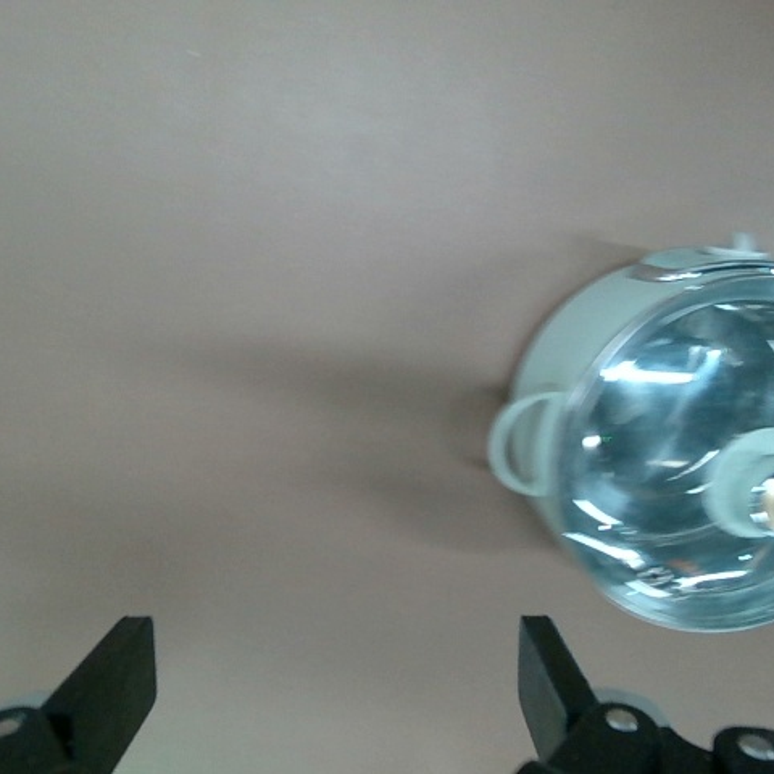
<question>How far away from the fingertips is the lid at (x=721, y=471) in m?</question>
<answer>0.288</answer>
